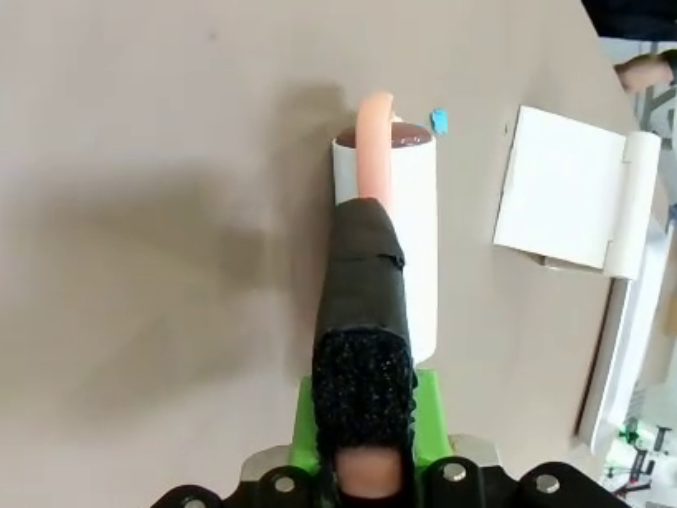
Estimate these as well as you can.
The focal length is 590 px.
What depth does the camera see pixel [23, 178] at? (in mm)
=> 157 mm.
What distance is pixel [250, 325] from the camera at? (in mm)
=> 241 mm.
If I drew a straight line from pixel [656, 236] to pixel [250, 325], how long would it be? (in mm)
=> 921 mm.
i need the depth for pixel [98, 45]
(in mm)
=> 166 mm.
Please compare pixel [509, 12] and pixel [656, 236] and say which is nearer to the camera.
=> Pixel [509, 12].
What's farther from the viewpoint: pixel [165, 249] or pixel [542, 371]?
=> Pixel [542, 371].
